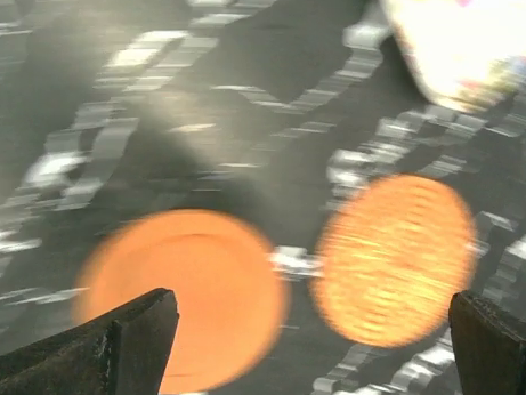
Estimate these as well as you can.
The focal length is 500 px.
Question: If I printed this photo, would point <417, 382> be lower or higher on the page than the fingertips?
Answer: Lower.

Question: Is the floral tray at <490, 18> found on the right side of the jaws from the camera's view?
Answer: Yes.

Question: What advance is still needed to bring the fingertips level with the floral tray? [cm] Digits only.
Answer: 17.4

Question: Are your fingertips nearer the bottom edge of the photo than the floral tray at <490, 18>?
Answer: Yes.

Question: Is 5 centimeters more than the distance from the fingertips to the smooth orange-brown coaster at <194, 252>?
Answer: No.

